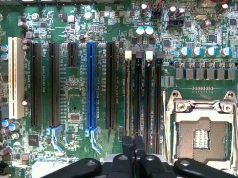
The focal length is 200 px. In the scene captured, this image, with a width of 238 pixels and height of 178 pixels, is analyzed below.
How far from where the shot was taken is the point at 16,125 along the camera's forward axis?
0.714ft

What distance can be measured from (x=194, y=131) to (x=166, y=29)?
0.111 meters

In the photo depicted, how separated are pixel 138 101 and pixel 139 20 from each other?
0.278 feet

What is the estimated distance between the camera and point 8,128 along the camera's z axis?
0.217 m

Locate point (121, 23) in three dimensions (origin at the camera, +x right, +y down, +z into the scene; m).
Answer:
(0.003, -0.070, 0.212)

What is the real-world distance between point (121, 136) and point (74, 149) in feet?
0.174

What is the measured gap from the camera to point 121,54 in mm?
213

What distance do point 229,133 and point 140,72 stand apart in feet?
0.369

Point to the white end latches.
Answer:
(128, 55)

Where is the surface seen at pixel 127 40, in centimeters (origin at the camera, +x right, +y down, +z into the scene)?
(0.9, -5.1, 21.2)

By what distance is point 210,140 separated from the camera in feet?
0.691

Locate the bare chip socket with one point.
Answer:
(203,133)

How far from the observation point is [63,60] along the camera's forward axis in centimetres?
21.7

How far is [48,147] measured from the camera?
22.3 centimetres

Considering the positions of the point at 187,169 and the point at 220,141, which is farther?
the point at 220,141

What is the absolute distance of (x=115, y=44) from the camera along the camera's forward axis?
21.3 cm

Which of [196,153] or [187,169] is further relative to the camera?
[196,153]

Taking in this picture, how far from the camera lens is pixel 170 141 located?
0.700 feet

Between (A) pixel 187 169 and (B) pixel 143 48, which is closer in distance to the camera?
(A) pixel 187 169
